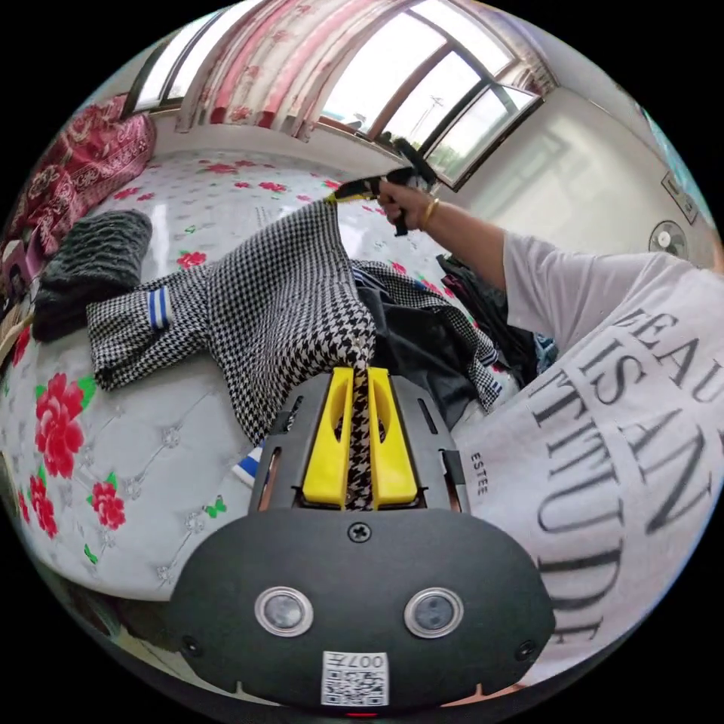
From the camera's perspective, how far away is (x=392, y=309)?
54.5 cm

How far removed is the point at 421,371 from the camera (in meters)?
0.525

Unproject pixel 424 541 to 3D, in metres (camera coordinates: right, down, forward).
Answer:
(0.015, 0.047, 0.044)

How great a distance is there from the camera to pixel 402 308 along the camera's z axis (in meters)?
0.550

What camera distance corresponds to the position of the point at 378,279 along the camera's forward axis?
600 mm

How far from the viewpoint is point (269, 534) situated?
0.043 meters

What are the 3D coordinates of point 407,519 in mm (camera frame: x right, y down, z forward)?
(11, 43, 50)

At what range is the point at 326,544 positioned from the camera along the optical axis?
0.143 feet

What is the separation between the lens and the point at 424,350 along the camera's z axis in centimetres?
57.1

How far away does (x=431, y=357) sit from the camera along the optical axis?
1.787 ft

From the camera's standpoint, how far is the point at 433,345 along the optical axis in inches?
22.89
